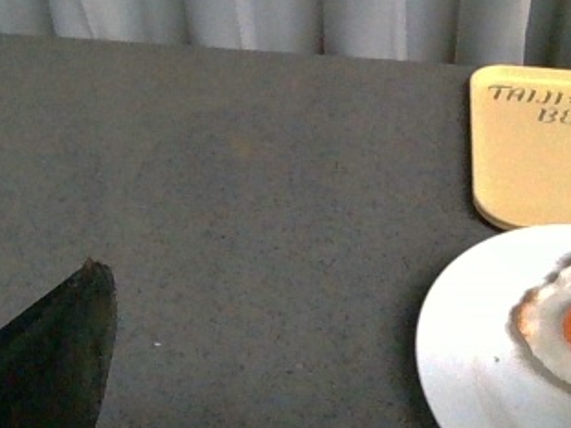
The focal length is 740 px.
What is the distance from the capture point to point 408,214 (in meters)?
0.50

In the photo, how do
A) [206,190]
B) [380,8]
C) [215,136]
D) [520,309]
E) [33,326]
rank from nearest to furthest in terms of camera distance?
1. [33,326]
2. [520,309]
3. [206,190]
4. [215,136]
5. [380,8]

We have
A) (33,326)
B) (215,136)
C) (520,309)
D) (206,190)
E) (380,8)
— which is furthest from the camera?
(380,8)

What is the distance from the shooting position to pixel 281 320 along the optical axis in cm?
42.7

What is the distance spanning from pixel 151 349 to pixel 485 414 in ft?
0.59

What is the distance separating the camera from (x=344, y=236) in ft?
1.59

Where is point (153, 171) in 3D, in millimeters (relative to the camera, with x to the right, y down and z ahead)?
(-97, -32, 552)

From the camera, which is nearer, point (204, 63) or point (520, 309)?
point (520, 309)

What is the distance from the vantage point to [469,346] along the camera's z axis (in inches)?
15.31

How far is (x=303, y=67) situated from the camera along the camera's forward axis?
684mm

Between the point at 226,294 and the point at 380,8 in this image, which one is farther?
the point at 380,8

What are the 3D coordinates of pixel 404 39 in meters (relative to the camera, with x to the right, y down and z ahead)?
(0.114, -0.166, 0.680)

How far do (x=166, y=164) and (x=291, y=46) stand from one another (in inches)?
8.63

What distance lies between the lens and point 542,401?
37.3 cm

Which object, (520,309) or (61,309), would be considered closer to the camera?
(61,309)

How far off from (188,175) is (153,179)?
0.082 ft

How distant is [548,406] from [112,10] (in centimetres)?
53.7

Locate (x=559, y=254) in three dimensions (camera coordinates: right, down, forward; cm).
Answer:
(16.4, 2.4, 43.2)

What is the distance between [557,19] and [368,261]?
0.36 metres

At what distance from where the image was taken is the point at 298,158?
1.831 ft

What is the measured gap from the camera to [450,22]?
0.68m

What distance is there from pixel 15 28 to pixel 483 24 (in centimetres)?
47.1

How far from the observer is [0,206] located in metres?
0.52
